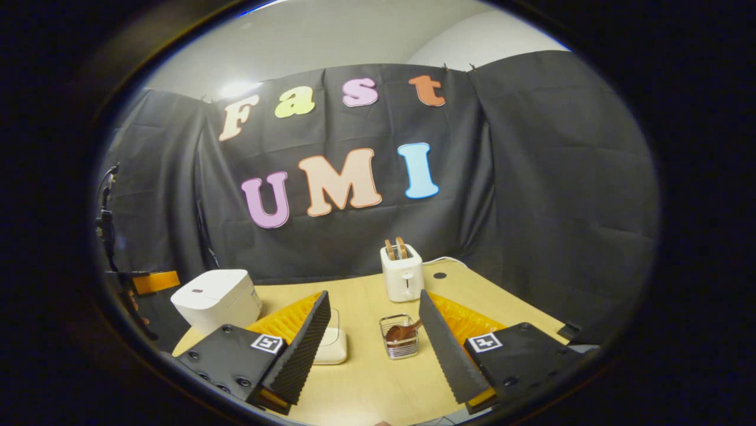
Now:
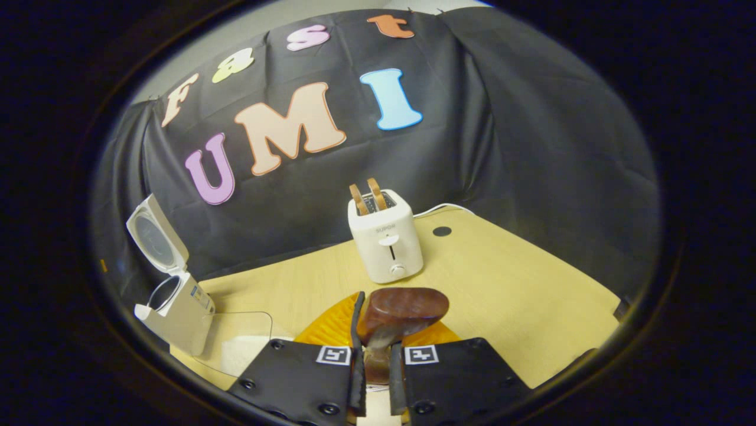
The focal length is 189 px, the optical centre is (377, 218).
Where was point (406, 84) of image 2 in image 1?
[431, 159]
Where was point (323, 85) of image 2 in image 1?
[371, 152]
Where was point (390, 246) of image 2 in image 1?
[406, 279]
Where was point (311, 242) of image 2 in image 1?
[340, 272]
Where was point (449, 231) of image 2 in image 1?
[444, 275]
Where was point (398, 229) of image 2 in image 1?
[413, 271]
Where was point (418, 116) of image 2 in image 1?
[436, 189]
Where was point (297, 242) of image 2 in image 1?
[329, 270]
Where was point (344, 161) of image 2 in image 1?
[377, 217]
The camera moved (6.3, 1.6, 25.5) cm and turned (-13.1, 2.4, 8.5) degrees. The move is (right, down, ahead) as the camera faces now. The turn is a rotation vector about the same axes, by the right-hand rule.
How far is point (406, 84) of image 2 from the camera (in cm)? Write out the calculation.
Match in image 1: (431, 159)
Lens distortion: too large to triangulate
Depth by eye: about 54.1 cm
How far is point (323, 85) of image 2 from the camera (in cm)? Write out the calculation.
Match in image 1: (371, 152)
Lens distortion: too large to triangulate
Depth by eye: about 50.6 cm
